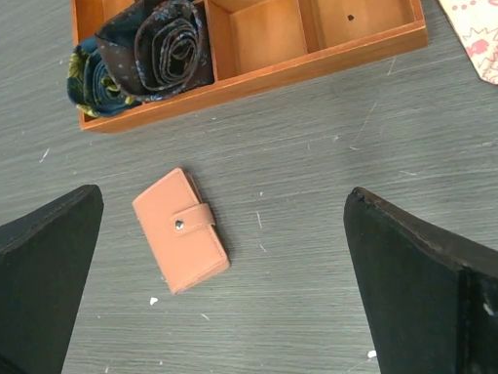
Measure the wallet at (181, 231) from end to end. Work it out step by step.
Actual size: about 10.7 cm
Edges: (158, 180), (203, 279)
Apparent size = sqrt((203 - 158)^2 + (279 - 180)^2) = 109 px
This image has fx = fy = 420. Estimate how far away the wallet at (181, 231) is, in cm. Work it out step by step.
Depth = focal length * actual size / apparent size = 420 * 10.7 / 109 = 41.2 cm
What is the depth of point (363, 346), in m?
0.346
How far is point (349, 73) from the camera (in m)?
0.369
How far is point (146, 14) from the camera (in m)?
0.402
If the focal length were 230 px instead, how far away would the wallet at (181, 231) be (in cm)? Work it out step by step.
Depth = focal length * actual size / apparent size = 230 * 10.7 / 109 = 22.6 cm
